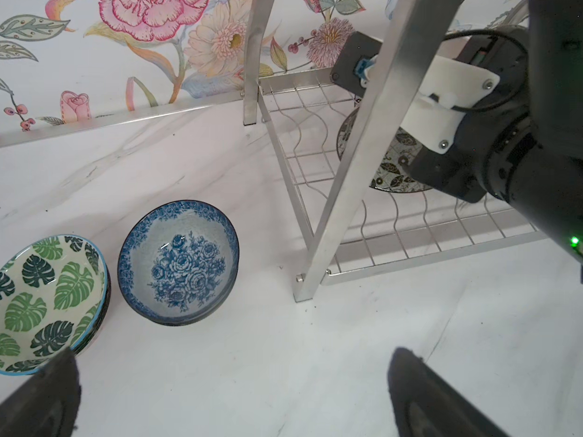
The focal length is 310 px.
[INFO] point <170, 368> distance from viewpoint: 312mm
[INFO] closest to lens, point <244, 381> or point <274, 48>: point <244, 381>
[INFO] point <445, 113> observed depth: 219mm
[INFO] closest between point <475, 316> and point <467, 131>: point <467, 131>
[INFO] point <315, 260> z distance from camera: 277mm
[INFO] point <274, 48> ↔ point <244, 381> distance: 458mm
